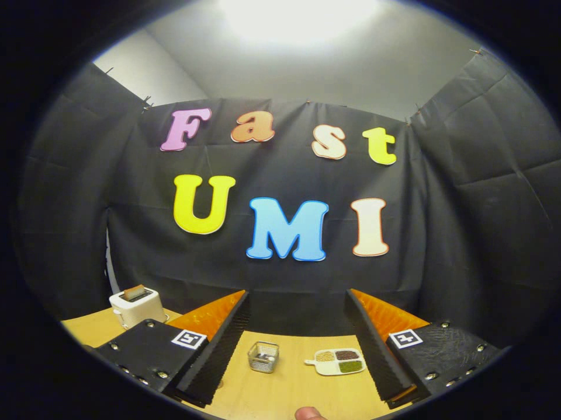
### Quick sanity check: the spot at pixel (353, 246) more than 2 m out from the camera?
No.

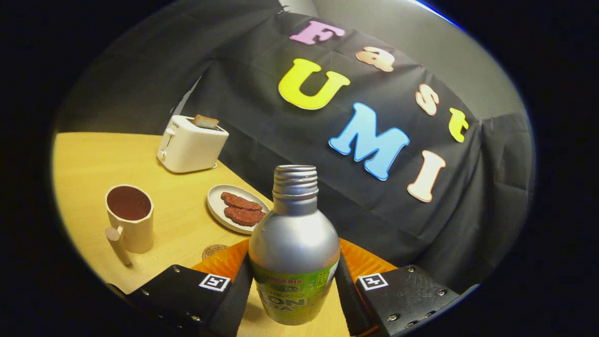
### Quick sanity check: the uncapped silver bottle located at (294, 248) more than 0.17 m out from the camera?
No.

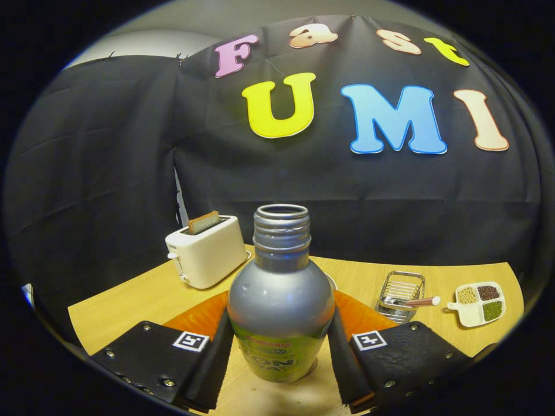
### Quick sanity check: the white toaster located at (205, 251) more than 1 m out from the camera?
No.

